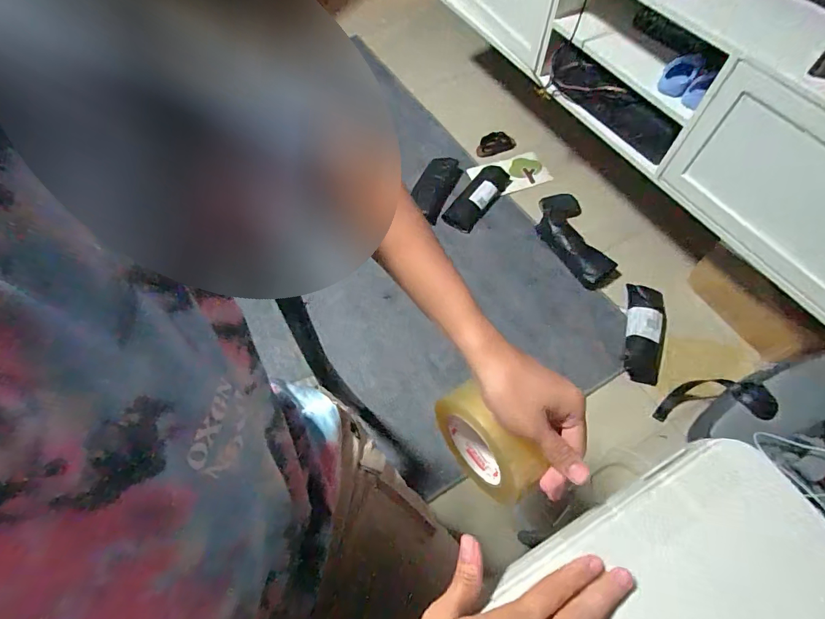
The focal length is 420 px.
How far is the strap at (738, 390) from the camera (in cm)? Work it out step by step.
Opposite edges: (656, 408), (778, 405)
Real size ≈ 30.0 cm
Apparent size = √((778 - 656)² + (408 - 405)²) = 122 px
Distance from the camera = focal length × real size / apparent size = 420 × 30.0 / 122 = 103.3 cm
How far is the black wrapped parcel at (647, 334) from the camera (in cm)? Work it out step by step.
Opposite edges: (646, 286), (643, 384)
Real size ≈ 27.9 cm
Apparent size = √((646 - 643)² + (384 - 286)²) = 98 px
Distance from the camera = focal length × real size / apparent size = 420 × 27.9 / 98 = 119.6 cm
